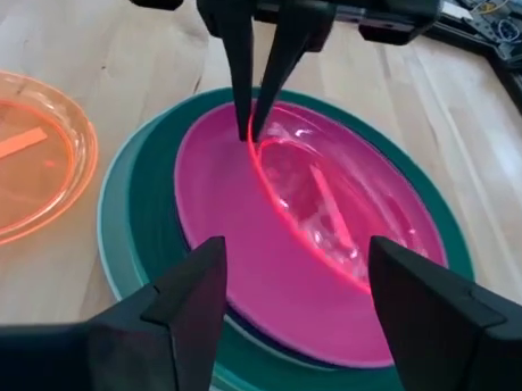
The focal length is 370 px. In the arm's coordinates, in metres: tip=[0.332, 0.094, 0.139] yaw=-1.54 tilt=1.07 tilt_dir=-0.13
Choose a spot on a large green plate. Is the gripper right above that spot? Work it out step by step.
Large green plate: at (267, 376)
Spot straight below the gripper: (233, 352)
Error right in the image ≈ 0.018 m
Error up in the image ≈ -0.009 m
Image right, in the arm's axes = (cos(yaw), sin(yaw)) = (cos(-1.54), sin(-1.54)) = (0.031, -1.000)
Image up, in the arm's axes = (-sin(yaw), cos(yaw)) = (1.000, 0.031)
Move = error right × image right + error up × image up = 0.018 × (0.031, -1.000) + (-0.009) × (1.000, 0.031) = (-0.008, -0.018) m
Goal = tip + move = (0.332, 0.094) + (-0.008, -0.018) = (0.324, 0.076) m
Distance to move = √((-0.008)² + (-0.018)²) = 0.01970 m
Lined up (within 0.02 m)? 0.01970 < 0.02, so yes
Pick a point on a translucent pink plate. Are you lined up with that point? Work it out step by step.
Translucent pink plate: at (315, 169)
Spot straight below the gripper: (233, 352)
Error right in the image ≈ 0.050 m
Error up in the image ≈ 0.125 m
Image right, in the arm's axes = (cos(yaw), sin(yaw)) = (cos(-1.54), sin(-1.54)) = (0.031, -1.000)
Image up, in the arm's axes = (-sin(yaw), cos(yaw)) = (1.000, 0.031)
Move = error right × image right + error up × image up = 0.050 × (0.031, -1.000) + 0.125 × (1.000, 0.031) = (0.127, -0.046) m
Goal = tip + move = (0.332, 0.094) + (0.127, -0.046) = (0.459, 0.048) m
Distance to move = √(0.127² + (-0.046)²) = 0.135 m
Lined up (within 0.02 m)? 0.135 ≥ 0.02, so no
